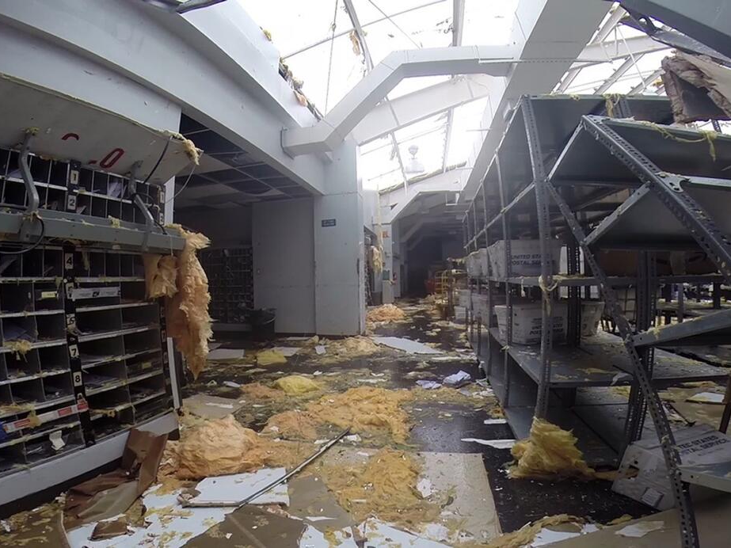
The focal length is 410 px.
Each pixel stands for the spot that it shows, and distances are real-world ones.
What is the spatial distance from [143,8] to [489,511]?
366 centimetres

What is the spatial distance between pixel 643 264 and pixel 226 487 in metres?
2.54

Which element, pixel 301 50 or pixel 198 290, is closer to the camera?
pixel 198 290

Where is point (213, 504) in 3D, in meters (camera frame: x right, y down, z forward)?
(-0.78, 1.19, 2.07)

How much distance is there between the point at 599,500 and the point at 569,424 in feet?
2.97

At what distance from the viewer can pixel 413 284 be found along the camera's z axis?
867 inches

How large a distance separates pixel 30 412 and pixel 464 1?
543 centimetres

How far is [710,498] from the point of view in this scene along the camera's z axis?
1946mm

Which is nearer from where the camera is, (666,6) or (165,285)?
(666,6)

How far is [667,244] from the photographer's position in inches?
82.0

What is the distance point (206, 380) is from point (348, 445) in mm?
2392

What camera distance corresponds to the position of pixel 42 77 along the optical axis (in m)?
2.16

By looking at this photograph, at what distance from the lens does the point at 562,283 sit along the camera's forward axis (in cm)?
232

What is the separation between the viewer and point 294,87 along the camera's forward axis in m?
5.16

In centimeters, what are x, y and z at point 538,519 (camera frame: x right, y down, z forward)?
(80, 115, 198)

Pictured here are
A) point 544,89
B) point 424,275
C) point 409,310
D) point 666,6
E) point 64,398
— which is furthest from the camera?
point 424,275

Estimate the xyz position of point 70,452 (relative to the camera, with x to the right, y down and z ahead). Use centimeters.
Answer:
(-160, 97, 214)

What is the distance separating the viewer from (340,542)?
179cm

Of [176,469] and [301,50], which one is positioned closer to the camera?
[176,469]

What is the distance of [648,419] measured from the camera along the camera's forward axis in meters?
3.18

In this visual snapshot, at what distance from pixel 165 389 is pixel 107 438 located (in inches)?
20.4

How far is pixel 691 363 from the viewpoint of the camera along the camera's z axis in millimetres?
2654

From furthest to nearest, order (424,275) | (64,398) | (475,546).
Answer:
(424,275), (64,398), (475,546)
